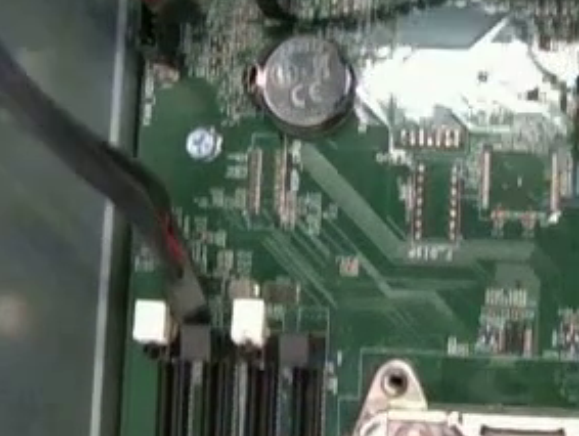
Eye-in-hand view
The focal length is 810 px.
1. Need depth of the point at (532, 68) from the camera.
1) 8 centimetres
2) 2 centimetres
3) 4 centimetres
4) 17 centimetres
4) 17 centimetres
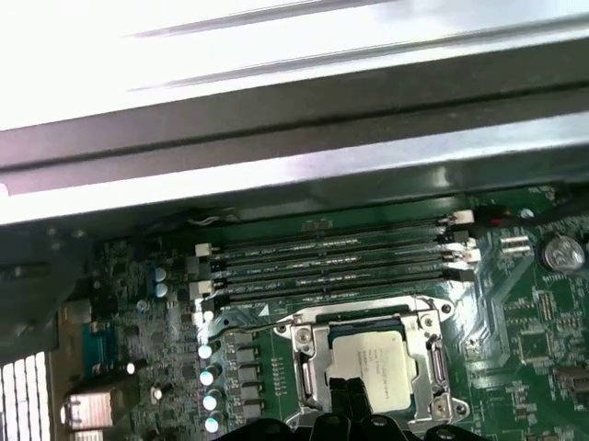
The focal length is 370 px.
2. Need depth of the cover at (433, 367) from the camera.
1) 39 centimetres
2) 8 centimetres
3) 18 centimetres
3) 18 centimetres
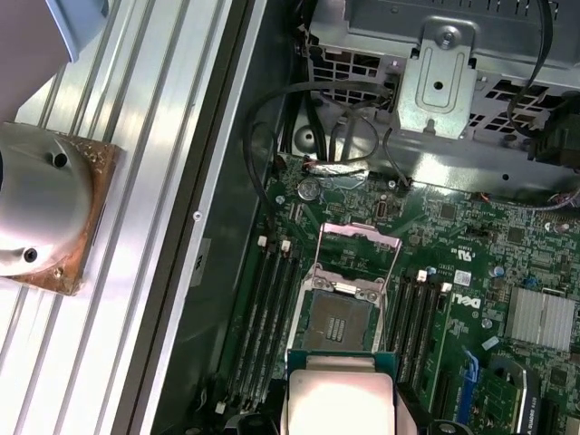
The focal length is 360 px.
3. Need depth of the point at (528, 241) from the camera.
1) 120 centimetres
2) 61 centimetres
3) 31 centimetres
3) 31 centimetres
